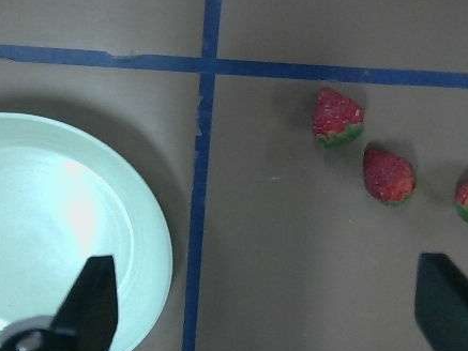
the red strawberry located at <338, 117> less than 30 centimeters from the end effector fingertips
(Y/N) Y
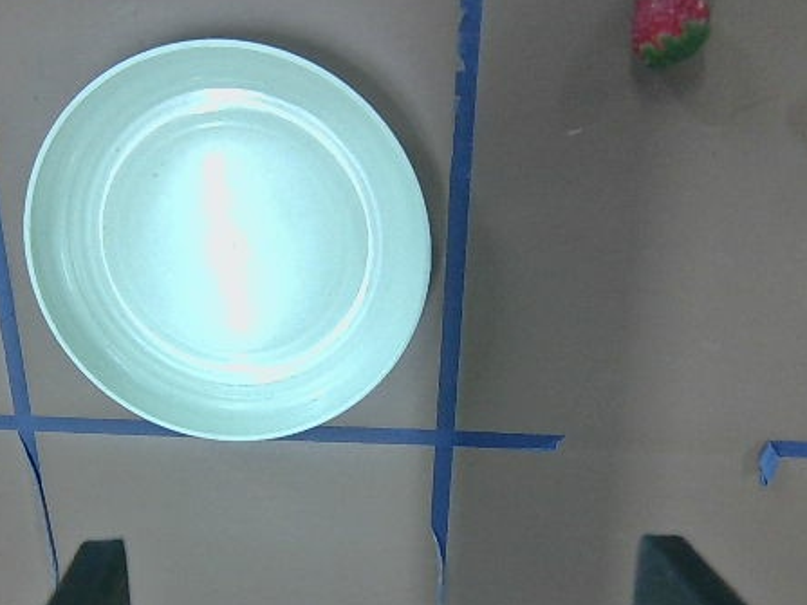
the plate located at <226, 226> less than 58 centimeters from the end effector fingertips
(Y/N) Y
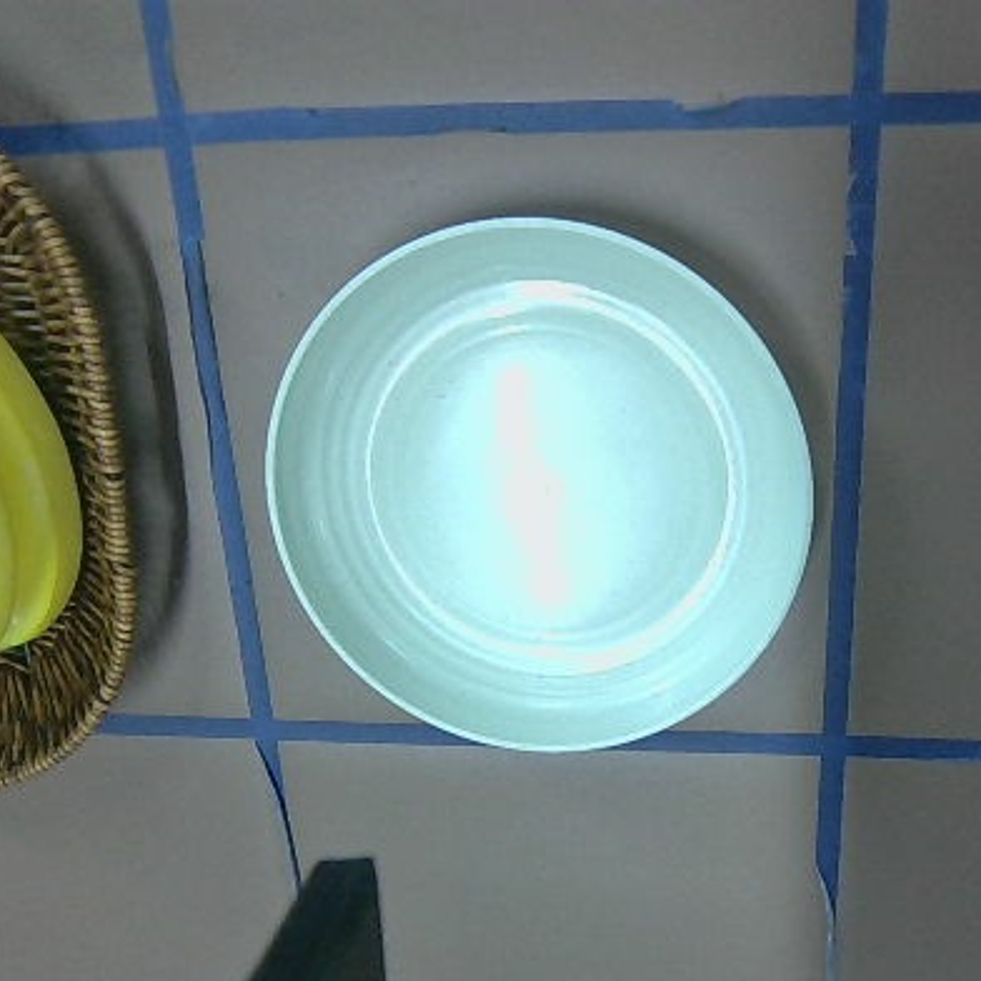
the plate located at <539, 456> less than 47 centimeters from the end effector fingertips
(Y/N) Y
